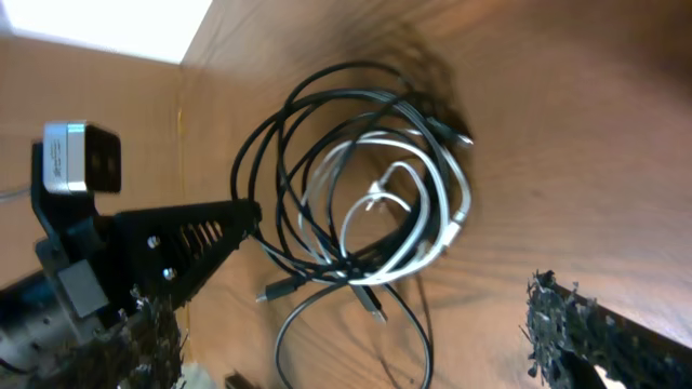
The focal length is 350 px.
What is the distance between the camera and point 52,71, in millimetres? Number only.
812

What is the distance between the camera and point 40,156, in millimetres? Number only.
198

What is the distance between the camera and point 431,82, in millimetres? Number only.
258

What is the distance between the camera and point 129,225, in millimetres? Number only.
198

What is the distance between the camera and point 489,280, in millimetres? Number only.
223

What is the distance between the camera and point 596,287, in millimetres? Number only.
175

